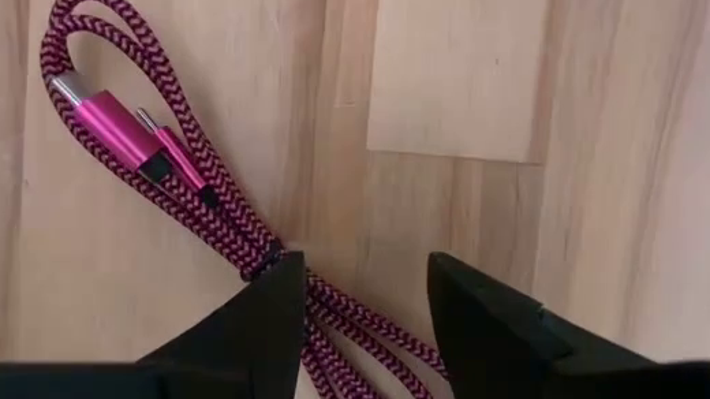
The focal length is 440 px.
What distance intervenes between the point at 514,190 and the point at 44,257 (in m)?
0.12

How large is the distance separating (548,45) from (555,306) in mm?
65

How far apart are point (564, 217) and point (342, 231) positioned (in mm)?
55

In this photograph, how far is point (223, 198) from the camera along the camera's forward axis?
0.10 metres

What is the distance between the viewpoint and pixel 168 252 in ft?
0.37

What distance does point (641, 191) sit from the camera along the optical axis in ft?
0.37

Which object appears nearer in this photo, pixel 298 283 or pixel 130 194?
pixel 298 283

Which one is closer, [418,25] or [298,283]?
[298,283]

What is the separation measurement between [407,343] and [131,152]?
8.0cm

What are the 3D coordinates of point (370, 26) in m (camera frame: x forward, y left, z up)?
(0.108, -0.004, 0.043)

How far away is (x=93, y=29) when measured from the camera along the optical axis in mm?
99

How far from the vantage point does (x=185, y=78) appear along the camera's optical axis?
0.356 feet

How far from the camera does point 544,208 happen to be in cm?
11.2

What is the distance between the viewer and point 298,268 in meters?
0.09

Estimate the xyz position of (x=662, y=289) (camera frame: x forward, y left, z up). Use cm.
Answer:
(11.4, -7.6, -2.2)

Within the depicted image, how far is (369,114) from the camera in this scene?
0.360 feet

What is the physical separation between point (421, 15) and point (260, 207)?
6.2cm

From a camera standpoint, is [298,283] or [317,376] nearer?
[298,283]

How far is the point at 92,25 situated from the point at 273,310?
0.08m

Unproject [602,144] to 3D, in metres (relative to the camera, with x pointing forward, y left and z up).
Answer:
(0.111, -0.061, 0.014)

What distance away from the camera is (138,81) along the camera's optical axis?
107 mm
